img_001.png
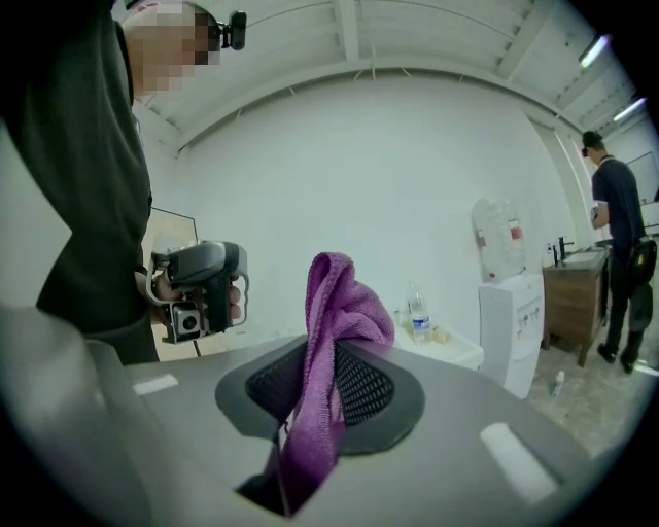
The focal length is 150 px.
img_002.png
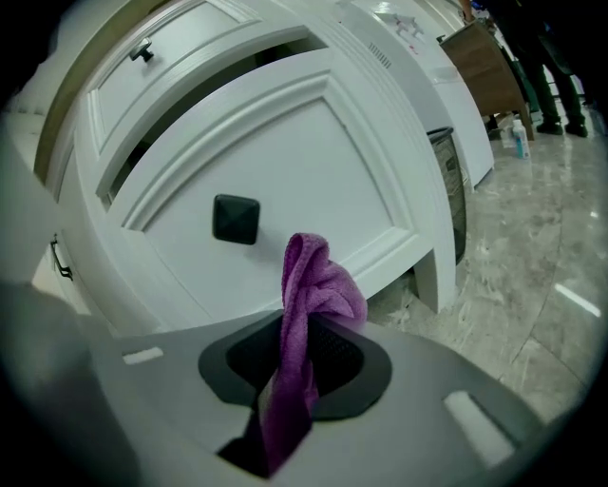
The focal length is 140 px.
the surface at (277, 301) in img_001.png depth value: 95.4 centimeters
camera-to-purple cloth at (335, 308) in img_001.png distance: 10.1 centimeters
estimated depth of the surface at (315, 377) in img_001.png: 8.5 centimeters
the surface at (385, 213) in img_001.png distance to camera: 85.9 centimeters
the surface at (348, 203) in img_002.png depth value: 29.4 centimeters
